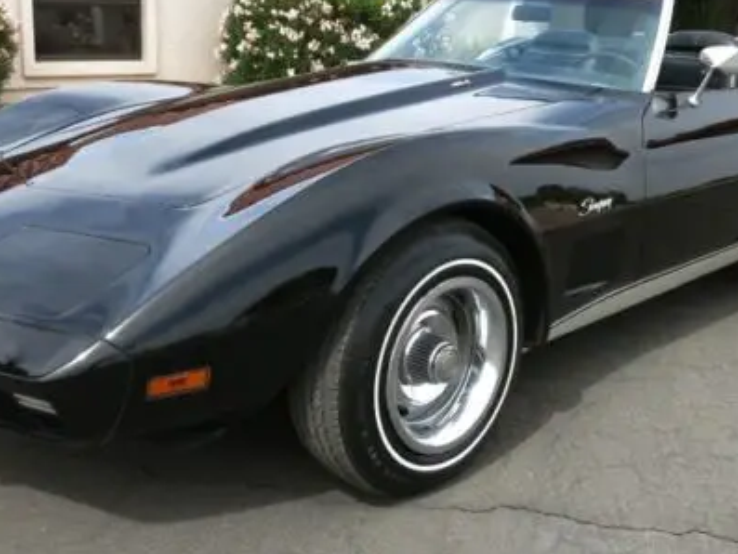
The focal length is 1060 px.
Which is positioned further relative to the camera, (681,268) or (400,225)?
(681,268)

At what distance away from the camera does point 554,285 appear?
10.6ft

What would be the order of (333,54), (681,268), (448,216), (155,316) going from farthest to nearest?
1. (333,54)
2. (681,268)
3. (448,216)
4. (155,316)

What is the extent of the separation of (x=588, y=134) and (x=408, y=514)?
53.5 inches

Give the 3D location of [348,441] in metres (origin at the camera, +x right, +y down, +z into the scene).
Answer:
(-0.05, 0.42, 2.71)

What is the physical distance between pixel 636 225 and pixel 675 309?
1.28 meters

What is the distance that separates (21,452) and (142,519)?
575mm

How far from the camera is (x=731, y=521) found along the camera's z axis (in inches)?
111

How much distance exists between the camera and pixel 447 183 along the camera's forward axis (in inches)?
113

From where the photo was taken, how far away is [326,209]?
2.64m

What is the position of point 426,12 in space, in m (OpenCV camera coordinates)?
(0.26, -1.20, 4.78)

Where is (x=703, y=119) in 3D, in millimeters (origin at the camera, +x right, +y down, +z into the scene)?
(1247, -585, 3937)

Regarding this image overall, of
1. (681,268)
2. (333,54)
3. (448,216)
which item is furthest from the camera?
(333,54)

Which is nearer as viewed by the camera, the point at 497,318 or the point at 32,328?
the point at 32,328

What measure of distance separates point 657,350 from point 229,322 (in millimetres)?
2233

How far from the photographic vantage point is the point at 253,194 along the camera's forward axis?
2719mm

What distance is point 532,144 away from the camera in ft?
10.5

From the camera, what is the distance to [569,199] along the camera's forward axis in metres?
3.26

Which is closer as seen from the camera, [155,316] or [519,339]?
[155,316]

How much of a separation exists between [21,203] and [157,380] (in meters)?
0.85

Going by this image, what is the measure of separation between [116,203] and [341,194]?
623 mm

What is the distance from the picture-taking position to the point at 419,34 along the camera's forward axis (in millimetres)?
4632

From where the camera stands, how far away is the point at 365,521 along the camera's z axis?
2.82 m
